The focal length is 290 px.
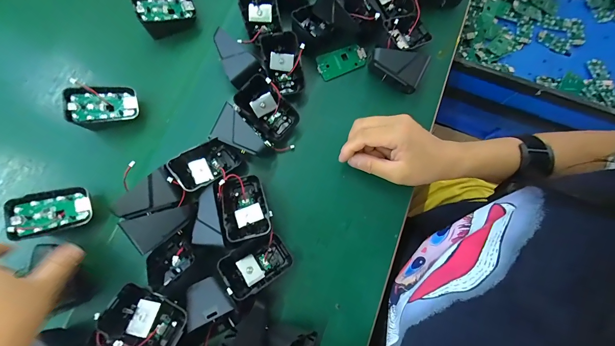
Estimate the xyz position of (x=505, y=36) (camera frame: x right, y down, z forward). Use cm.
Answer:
(41.3, -28.4, 60.7)

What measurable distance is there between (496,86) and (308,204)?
16.68 inches

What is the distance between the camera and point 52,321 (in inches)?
11.39

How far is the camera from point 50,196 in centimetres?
30.6

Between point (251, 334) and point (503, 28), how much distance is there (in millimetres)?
735

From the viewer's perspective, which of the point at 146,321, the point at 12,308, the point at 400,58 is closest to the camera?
the point at 12,308

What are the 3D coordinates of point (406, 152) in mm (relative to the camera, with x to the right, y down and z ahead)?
(101, -20, 296)

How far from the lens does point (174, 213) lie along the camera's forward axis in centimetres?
28.5

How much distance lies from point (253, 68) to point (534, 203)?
292 millimetres

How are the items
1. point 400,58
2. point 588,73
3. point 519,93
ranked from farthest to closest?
point 588,73
point 519,93
point 400,58

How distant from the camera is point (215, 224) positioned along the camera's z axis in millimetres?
282

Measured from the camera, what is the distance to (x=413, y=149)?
0.294 m

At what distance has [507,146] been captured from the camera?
0.334m

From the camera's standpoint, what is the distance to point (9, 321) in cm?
20.0

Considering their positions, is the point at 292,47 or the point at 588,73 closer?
the point at 292,47

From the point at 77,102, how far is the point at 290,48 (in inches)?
9.71

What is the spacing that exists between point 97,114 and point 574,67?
825 millimetres

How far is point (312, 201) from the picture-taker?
1.146 ft

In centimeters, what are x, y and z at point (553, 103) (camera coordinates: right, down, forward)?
(42.3, -12.0, 50.1)

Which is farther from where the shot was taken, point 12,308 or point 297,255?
point 297,255

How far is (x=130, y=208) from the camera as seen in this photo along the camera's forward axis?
0.289m

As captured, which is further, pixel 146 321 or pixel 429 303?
pixel 146 321
